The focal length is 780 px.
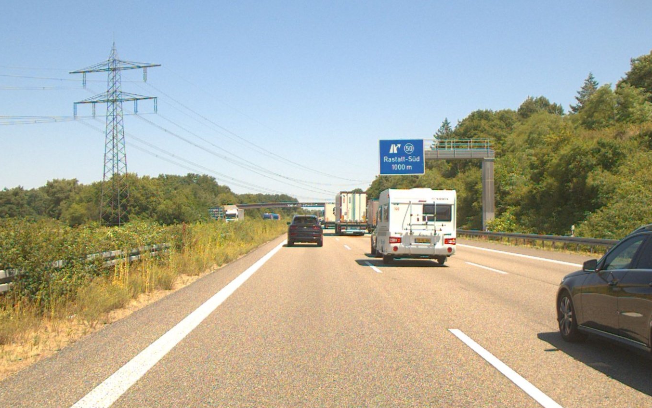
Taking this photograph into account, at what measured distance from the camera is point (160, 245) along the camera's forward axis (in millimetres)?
21886

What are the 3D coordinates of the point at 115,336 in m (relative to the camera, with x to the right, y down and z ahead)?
(-2.72, 1.63, 10.04)

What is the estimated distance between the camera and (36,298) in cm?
1151

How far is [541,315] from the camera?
12428mm

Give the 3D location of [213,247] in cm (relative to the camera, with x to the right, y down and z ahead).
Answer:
(-411, 152, 2845)

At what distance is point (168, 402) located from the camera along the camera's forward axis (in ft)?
20.9

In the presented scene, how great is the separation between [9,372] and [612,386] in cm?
582

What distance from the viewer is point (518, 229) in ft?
192

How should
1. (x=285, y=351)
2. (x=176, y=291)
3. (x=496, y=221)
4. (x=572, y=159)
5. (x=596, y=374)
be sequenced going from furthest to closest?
(x=496, y=221) > (x=572, y=159) > (x=176, y=291) > (x=285, y=351) > (x=596, y=374)

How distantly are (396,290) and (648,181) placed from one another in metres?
32.6

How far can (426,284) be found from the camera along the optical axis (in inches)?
716

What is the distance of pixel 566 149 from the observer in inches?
2216

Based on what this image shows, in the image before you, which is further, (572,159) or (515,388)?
(572,159)

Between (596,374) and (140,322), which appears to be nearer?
(596,374)

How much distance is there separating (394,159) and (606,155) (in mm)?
22223

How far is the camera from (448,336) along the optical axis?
10178mm

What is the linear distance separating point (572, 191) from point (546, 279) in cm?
3512

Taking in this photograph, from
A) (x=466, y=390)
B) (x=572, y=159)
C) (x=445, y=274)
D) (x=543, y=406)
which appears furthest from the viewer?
(x=572, y=159)

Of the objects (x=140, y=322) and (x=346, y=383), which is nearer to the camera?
(x=346, y=383)

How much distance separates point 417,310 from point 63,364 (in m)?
6.49

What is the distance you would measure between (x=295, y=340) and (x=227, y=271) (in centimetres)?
1266

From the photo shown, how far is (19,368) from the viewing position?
7898 mm

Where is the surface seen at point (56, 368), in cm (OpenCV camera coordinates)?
(-273, 159, 785)
